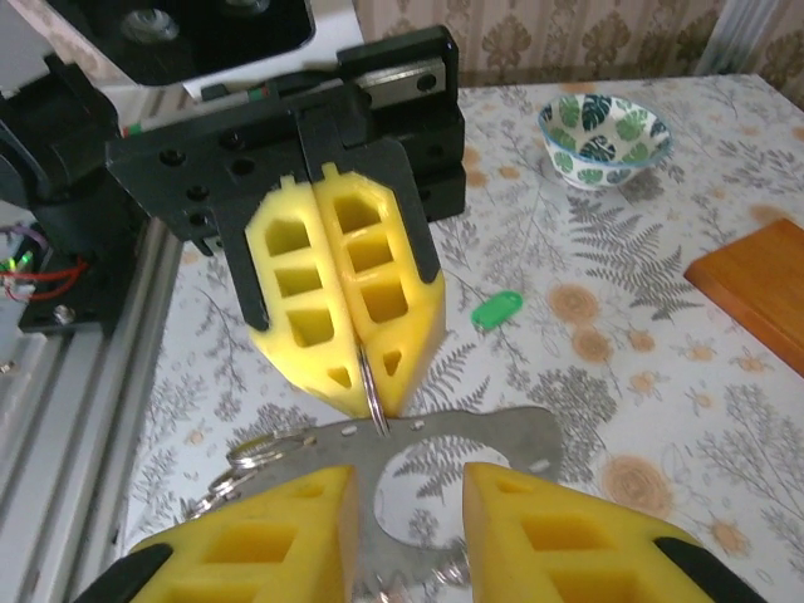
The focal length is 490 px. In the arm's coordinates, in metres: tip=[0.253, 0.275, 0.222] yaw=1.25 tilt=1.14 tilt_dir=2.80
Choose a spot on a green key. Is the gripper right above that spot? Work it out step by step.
Green key: pixel (504, 304)
Where the gripper would land: below the image
Error right in the image ≈ 0.086 m
Error up in the image ≈ 0.216 m
Image right, in the arm's axes = (cos(yaw), sin(yaw)) = (cos(1.25), sin(1.25)) = (0.315, 0.949)
Image up, in the arm's axes = (-sin(yaw), cos(yaw)) = (-0.949, 0.315)
Move = error right × image right + error up × image up = 0.086 × (0.315, 0.949) + 0.216 × (-0.949, 0.315) = (-0.178, 0.150) m
Goal = tip + move = (0.253, 0.275) + (-0.178, 0.150) = (0.075, 0.425) m
Distance to move = √((-0.178)² + 0.150²) = 0.233 m
Lined up (within 0.02 m)? 0.233 ≥ 0.02, so no
